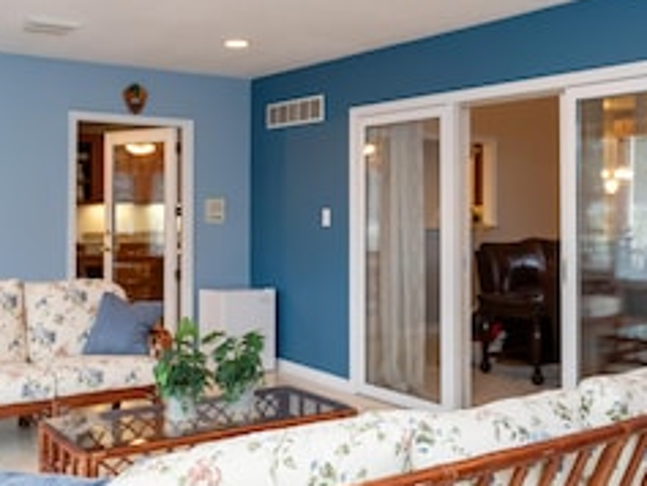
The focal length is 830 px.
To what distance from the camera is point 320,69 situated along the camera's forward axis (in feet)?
20.3

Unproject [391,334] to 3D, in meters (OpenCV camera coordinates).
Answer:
(0.46, 0.63, 5.69)

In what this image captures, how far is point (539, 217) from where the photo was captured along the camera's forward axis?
27.2 feet

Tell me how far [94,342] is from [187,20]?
1943mm

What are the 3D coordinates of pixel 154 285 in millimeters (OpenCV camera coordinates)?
(-1454, 362, 7043)

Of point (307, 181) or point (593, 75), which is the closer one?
point (593, 75)

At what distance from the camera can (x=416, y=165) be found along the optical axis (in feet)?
17.9

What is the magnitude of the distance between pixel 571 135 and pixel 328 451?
3228 mm

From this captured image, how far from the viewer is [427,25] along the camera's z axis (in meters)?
4.94

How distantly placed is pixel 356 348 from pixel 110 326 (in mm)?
1846

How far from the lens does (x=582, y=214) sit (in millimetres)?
4300

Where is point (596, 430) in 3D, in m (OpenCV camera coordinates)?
(0.62, 0.42, 1.88)

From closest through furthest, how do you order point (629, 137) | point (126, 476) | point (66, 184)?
point (126, 476) → point (629, 137) → point (66, 184)

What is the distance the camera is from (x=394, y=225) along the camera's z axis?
18.5ft

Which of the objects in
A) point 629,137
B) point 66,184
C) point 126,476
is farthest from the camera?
point 66,184

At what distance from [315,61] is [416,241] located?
5.34ft

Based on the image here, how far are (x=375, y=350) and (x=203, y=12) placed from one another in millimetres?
2589

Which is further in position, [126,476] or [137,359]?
[137,359]

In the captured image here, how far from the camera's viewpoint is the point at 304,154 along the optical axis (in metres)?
6.35

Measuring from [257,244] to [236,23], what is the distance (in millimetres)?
2450

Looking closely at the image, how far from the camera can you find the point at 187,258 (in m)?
6.63

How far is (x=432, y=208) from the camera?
534 centimetres

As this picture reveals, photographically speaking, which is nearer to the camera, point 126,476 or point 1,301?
point 126,476
